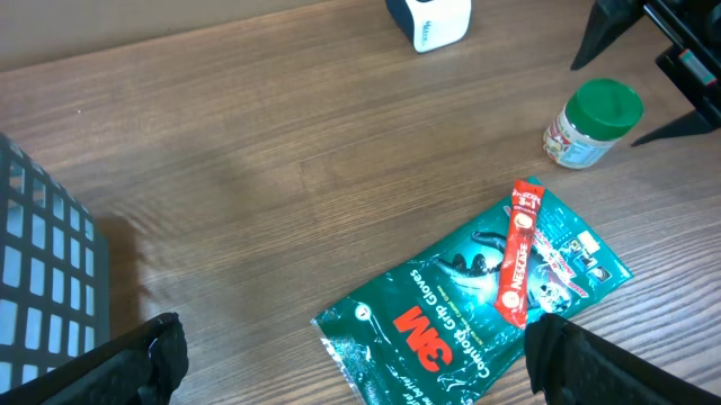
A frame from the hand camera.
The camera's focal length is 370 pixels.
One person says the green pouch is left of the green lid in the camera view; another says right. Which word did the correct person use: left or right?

left

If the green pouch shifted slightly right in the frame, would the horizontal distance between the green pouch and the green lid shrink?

yes

